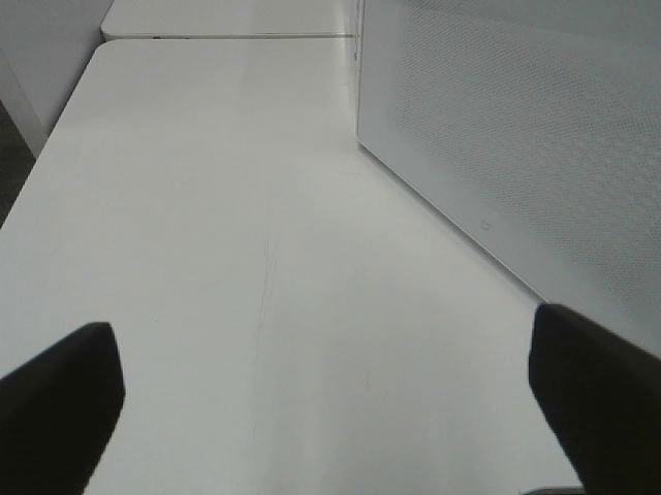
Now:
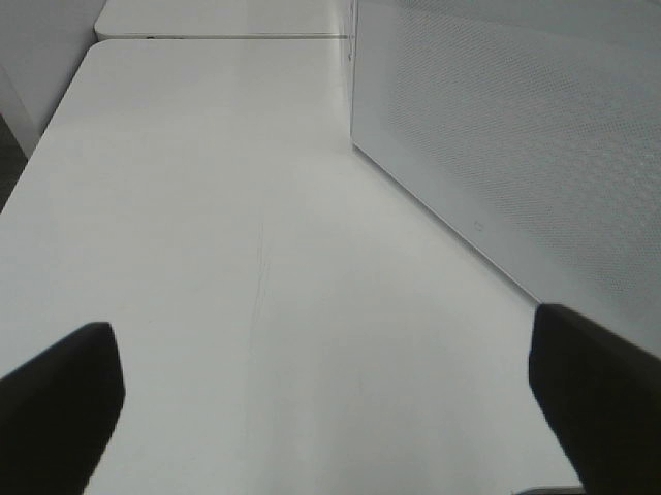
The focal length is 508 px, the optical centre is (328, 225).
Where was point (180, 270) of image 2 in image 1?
[187, 269]
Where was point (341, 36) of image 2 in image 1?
[347, 35]
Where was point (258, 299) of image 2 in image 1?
[265, 298]
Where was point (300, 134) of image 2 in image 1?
[306, 134]
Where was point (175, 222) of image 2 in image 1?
[182, 221]
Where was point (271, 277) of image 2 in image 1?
[278, 276]
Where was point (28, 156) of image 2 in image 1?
[36, 156]
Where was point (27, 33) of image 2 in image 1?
[34, 34]
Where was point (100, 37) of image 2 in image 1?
[107, 37]
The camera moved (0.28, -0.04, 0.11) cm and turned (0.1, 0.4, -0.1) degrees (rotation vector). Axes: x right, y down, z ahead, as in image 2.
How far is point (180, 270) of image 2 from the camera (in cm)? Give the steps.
Match in image 1: (187, 269)
Lens distortion: small
With the camera's turn undone = (187, 269) rotated by (-0.1, -0.4, 0.1) degrees = (183, 270)
Shift in x = 183 - 180 = 3 px, too small to triangulate
Estimated depth ≈ 44.6 cm
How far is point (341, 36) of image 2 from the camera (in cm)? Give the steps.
Match in image 1: (347, 35)
Lens distortion: small
With the camera's turn undone = (347, 35) rotated by (-0.1, -0.4, 0.1) degrees = (344, 36)
Shift in x = 344 - 341 = 3 px, too small to triangulate
Estimated depth ≈ 71.1 cm
